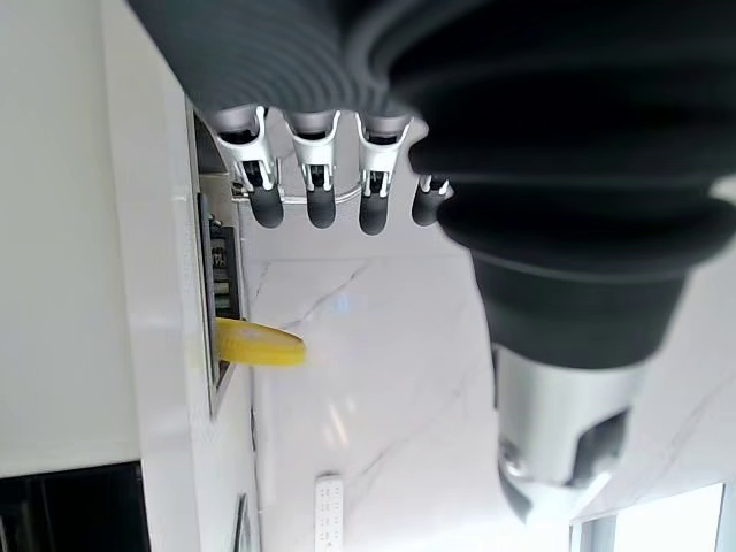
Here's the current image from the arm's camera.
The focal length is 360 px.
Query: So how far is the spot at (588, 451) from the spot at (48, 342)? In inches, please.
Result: 15.0 inches
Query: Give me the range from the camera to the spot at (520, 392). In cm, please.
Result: 6.8 centimeters
